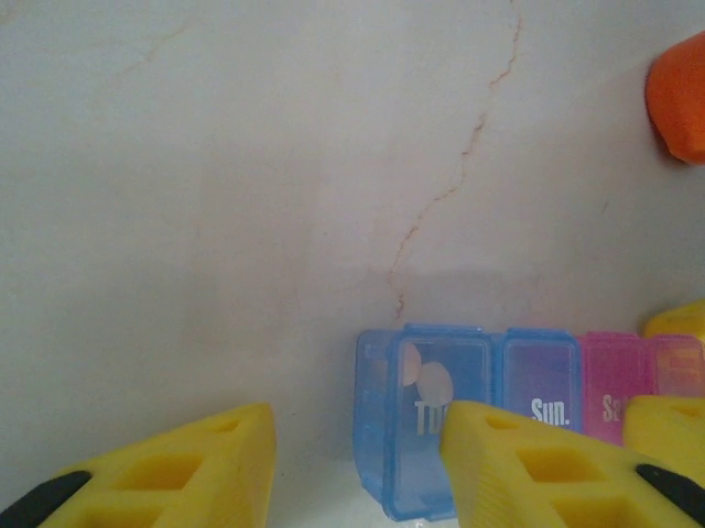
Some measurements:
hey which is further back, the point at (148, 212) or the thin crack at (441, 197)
It's the thin crack at (441, 197).

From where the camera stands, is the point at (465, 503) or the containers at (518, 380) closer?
The point at (465, 503).

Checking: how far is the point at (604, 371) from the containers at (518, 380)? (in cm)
Just about 3.0 centimetres.

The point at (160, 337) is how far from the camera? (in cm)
Roughly 9.1 centimetres from the viewpoint.

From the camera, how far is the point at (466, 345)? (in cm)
About 9.7 centimetres.

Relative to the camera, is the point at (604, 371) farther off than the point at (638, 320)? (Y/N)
N

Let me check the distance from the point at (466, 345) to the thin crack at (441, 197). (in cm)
Around 4.7 centimetres, point to point.

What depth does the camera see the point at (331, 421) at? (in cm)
Estimated at 10.4 centimetres.

